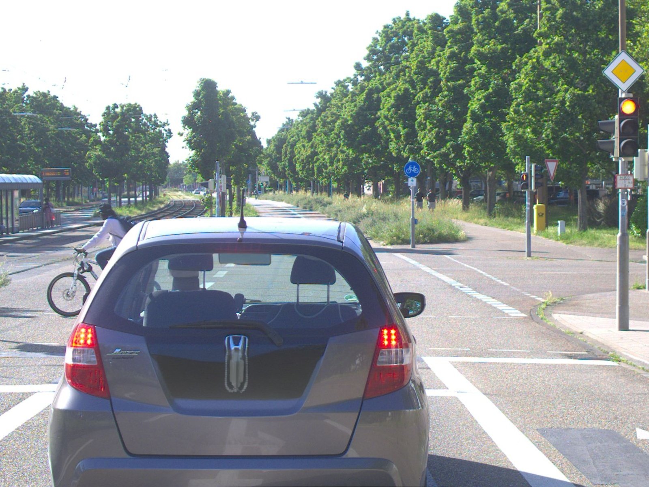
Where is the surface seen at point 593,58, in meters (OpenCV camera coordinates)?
(10.59, -7.24, 54.75)

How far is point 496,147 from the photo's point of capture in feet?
218

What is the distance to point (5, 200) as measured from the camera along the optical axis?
65.9m

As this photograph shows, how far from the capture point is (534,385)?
42.9 feet

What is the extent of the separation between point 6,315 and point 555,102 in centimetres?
3395

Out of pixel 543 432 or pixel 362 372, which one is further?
pixel 543 432

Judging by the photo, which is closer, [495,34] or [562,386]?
[562,386]

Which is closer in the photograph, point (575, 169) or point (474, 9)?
point (575, 169)

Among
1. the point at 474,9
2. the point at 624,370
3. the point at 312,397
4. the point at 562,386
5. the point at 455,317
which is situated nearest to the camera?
the point at 312,397

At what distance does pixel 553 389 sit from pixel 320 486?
24.4 feet

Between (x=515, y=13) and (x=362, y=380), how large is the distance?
63163 mm

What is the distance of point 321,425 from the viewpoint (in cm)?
571

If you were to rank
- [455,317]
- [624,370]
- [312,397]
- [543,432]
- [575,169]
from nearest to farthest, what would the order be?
[312,397] → [543,432] → [624,370] → [455,317] → [575,169]

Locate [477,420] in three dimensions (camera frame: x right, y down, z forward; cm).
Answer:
(119, 137, 1081)

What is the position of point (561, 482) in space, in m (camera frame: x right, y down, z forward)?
(1.41, 1.41, 8.26)

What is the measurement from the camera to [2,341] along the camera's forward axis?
669 inches

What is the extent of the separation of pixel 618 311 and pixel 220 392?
696 inches

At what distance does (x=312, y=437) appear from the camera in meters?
5.70

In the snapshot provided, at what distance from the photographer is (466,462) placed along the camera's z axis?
884 centimetres

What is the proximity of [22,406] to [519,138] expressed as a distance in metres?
44.9

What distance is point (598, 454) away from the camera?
30.1ft

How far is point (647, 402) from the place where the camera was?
12.0m

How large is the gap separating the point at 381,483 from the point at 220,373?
2.63ft
